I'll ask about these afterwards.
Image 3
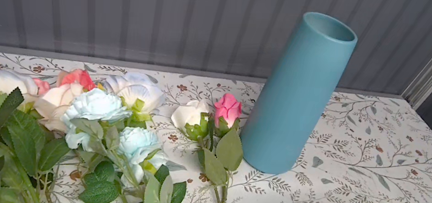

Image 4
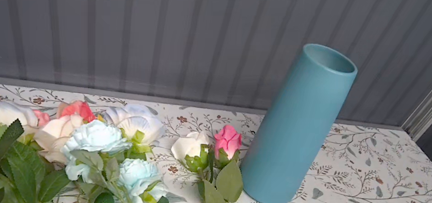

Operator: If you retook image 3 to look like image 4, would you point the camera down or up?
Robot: Up.
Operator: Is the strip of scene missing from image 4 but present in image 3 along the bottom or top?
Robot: Bottom.
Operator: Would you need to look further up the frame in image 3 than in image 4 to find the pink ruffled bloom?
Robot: Yes.
